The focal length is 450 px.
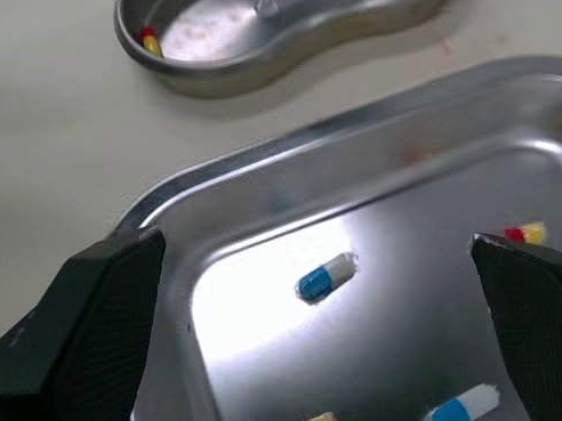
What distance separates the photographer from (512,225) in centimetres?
17.2

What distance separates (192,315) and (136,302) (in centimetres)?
8.5

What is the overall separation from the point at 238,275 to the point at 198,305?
0.019 meters

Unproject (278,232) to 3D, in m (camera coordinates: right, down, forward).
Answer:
(-0.001, 0.009, 0.177)

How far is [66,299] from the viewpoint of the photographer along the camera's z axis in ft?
0.214

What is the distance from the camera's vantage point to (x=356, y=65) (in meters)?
0.217

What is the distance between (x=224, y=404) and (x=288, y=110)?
0.129 metres

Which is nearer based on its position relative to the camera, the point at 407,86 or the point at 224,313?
the point at 224,313

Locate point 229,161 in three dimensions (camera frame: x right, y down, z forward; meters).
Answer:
(-0.019, -0.018, 0.164)

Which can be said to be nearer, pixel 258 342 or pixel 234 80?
pixel 258 342

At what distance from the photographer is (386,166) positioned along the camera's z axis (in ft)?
0.577

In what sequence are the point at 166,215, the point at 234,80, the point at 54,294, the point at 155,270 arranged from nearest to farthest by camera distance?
1. the point at 54,294
2. the point at 155,270
3. the point at 166,215
4. the point at 234,80

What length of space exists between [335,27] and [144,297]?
0.159m

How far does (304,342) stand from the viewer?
0.520 feet

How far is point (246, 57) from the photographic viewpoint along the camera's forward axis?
195mm

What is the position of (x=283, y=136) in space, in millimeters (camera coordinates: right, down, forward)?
(1, -27, 167)

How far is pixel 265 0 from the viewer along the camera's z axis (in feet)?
0.821

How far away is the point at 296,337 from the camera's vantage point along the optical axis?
0.524ft

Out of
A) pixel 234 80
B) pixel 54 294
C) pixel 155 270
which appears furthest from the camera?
pixel 234 80

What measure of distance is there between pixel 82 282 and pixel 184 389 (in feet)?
0.291

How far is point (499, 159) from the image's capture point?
181mm

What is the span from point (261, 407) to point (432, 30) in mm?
192

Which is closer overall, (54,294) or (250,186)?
(54,294)
